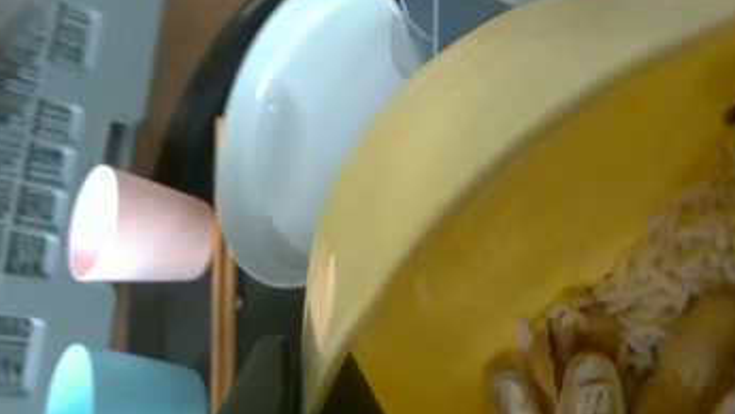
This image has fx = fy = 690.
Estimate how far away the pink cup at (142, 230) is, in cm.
46.0
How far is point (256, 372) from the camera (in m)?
0.081
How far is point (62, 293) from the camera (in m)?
0.590
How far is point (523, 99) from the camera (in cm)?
7.8
